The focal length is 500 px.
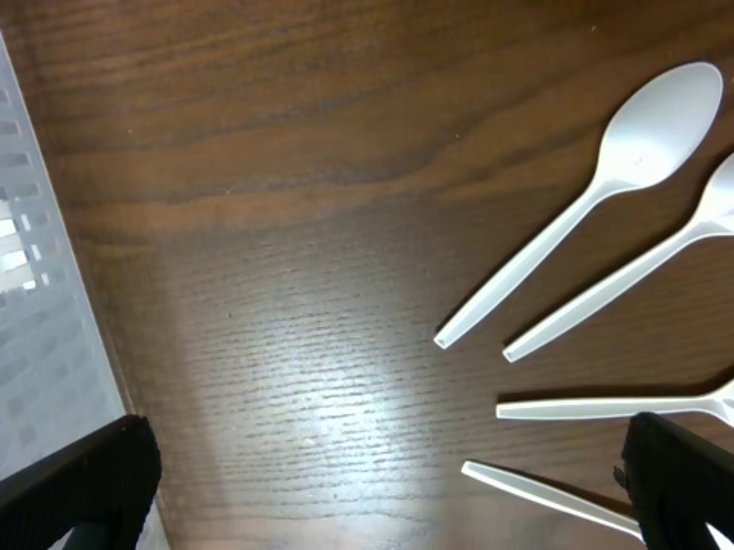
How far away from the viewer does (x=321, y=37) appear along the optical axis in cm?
21.1

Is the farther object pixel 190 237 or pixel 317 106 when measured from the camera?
pixel 190 237

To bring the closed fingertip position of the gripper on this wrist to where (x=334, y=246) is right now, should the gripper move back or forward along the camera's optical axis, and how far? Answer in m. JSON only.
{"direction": "forward", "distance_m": 0.141}

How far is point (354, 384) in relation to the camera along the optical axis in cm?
25.6

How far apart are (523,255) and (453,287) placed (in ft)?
0.12

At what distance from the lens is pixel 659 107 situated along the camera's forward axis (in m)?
0.20

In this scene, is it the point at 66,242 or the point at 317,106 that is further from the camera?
the point at 66,242

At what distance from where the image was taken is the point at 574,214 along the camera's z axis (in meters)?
0.22

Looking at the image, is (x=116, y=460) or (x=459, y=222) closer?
(x=116, y=460)

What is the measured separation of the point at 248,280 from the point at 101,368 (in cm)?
9.0

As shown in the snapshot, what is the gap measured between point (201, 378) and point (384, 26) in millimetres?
193

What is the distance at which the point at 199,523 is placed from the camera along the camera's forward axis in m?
0.29

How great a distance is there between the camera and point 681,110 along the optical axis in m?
0.20

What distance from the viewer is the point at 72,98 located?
0.746 feet

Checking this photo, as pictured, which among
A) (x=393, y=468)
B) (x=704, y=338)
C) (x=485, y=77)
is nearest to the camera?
(x=485, y=77)

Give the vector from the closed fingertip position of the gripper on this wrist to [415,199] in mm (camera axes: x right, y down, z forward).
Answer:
(20, -69, 131)

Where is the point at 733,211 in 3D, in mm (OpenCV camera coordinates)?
(160, -28, 210)

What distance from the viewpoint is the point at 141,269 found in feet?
0.81

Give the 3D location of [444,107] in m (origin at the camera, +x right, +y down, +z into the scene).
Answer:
(0.034, -0.073, 0.214)

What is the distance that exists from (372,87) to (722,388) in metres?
0.22

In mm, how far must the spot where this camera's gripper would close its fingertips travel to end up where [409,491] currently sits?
196

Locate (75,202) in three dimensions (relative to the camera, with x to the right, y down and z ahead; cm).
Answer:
(-14.0, -3.5, 24.1)

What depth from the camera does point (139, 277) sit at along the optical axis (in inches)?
9.82

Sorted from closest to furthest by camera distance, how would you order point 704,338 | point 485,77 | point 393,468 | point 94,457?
point 94,457 → point 485,77 → point 704,338 → point 393,468

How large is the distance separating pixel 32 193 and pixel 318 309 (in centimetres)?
13.9

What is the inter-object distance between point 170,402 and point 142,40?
0.18 meters

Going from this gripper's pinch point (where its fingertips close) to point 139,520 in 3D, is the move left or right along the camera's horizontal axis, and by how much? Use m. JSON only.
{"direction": "left", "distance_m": 0.044}
